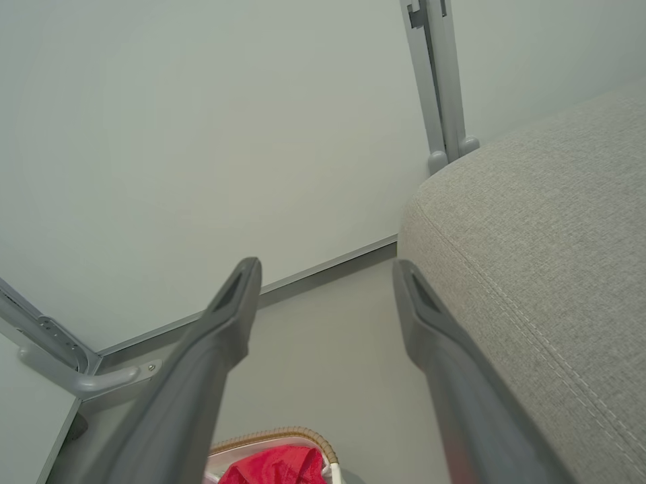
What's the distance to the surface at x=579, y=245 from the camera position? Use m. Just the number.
0.238
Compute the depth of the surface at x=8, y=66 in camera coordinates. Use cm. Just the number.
48.6
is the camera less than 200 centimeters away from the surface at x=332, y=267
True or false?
true
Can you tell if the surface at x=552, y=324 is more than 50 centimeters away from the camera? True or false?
false
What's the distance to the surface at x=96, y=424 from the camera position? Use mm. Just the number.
751
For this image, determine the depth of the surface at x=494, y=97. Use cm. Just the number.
64.1
